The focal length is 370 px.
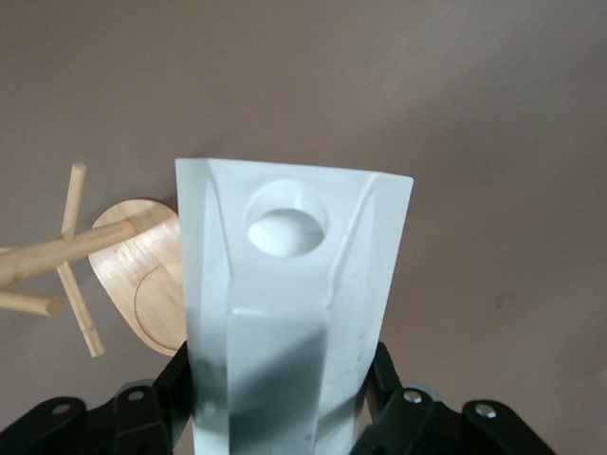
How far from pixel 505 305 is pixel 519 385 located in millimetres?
123

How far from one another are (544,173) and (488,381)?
0.294m

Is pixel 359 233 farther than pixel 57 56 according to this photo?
No

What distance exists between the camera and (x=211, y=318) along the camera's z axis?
4.31 inches

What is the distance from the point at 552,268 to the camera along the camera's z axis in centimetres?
49.3

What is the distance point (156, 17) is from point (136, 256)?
286 mm

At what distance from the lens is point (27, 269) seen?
26.6cm

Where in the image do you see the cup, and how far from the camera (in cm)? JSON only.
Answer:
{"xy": [285, 314], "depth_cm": 9.9}

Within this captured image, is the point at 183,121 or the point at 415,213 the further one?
the point at 415,213

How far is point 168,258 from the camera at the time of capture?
459 millimetres

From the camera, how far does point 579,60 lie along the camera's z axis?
455 mm

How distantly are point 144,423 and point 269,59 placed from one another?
43.0cm

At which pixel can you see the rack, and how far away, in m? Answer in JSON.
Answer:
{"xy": [142, 270], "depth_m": 0.461}

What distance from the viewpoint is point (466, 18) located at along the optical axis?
17.43 inches

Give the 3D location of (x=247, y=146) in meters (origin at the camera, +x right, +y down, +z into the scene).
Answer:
(-0.073, -0.105, 0.453)

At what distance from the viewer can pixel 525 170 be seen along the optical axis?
472mm

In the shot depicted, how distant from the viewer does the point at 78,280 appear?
46.8cm

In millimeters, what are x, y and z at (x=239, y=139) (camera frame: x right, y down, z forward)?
(-82, -113, 451)

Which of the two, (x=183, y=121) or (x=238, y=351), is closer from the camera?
(x=238, y=351)
